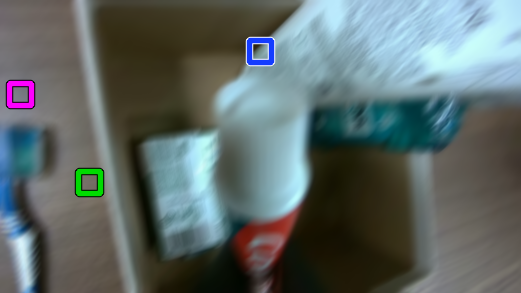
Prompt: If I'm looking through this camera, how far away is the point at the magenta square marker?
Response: 17.2 cm

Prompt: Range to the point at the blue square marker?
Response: 16.8 cm

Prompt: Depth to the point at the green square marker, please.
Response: 19.0 cm

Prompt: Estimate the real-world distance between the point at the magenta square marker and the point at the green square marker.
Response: 7.2 cm

